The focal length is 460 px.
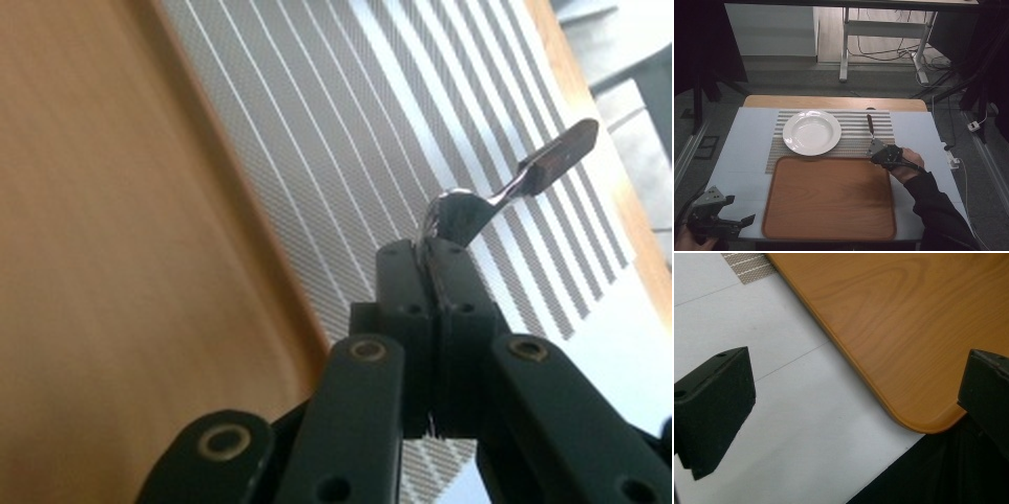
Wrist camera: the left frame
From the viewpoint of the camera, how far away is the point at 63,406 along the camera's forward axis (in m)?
0.118

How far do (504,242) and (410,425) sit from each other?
16.3cm

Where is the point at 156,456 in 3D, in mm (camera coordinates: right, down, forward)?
(-47, 54, 125)

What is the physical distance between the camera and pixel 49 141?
0.129 metres

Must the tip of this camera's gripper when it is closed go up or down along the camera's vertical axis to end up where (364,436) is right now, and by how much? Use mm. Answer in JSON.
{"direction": "down", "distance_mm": 16}

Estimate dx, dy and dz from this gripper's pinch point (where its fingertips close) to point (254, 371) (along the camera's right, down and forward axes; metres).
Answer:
(-0.043, 0.030, 0.031)

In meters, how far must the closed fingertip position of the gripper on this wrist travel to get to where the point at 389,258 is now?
0.010

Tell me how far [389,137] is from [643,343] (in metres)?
0.222

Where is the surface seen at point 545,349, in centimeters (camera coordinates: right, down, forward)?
(3.4, 1.6, 7.1)

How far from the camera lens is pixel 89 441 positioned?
11.8 centimetres

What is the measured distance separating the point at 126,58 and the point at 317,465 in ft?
0.451

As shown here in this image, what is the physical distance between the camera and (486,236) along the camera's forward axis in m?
0.218

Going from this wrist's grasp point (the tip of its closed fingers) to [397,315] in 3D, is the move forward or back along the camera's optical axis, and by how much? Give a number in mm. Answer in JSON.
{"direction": "back", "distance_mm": 28}

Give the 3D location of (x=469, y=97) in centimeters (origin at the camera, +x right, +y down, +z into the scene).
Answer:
(7.0, -8.1, 23.4)

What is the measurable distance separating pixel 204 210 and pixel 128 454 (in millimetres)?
70

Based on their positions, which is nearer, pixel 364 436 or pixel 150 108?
pixel 364 436

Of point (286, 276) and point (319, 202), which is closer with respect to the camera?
point (286, 276)

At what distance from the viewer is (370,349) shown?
0.250 feet

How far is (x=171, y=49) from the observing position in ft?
0.482

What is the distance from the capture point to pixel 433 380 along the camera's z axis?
0.276 feet

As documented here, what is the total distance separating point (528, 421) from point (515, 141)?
22.2 centimetres

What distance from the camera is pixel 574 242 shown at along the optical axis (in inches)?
10.21

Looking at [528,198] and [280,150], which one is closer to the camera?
[280,150]

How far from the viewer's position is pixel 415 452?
0.558 ft

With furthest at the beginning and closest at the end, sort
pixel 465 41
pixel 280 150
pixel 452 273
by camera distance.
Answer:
pixel 465 41 → pixel 280 150 → pixel 452 273

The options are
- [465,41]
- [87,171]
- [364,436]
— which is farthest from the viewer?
[465,41]
